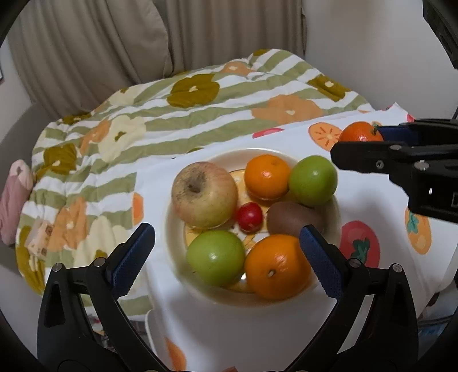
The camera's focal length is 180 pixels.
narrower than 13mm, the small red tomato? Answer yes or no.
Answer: No.
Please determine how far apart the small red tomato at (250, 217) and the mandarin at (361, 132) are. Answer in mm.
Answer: About 131mm.
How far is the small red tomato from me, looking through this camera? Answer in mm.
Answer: About 179mm.
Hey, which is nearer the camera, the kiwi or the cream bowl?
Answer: The kiwi.
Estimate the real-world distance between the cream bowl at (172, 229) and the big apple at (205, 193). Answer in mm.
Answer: About 65mm.
